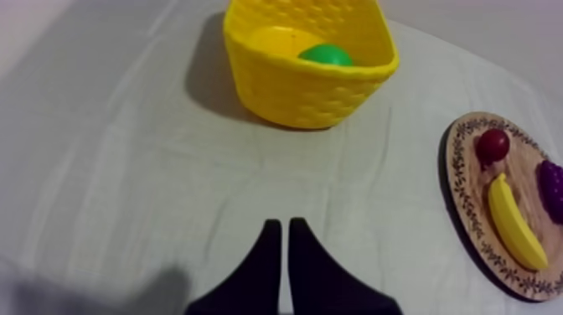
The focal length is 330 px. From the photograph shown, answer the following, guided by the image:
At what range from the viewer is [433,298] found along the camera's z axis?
0.30 m

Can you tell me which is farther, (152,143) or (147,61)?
(147,61)

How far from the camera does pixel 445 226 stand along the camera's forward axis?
353mm

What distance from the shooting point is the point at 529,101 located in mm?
574

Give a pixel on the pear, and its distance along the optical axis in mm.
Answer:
[325,55], 379 mm

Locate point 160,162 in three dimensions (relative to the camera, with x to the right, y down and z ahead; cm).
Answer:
(-12.8, 0.3, 32.9)

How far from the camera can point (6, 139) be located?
29.7 cm

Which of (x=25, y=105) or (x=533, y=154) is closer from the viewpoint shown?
(x=25, y=105)

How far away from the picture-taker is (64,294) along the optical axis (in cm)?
22.7

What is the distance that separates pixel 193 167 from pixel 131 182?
69 mm

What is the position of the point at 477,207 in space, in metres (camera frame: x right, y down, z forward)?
(0.260, 0.062, 0.369)

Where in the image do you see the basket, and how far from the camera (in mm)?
[293, 83], 308 mm

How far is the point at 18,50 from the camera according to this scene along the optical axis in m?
0.38

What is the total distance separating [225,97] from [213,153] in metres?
0.09

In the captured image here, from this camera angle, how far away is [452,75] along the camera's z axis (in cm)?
54.0

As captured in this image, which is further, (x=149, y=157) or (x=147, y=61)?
(x=147, y=61)

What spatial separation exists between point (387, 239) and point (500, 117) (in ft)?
1.20

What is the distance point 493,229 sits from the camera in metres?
0.35

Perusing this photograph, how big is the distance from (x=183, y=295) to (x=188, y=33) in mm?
376

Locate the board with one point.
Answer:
(469, 219)
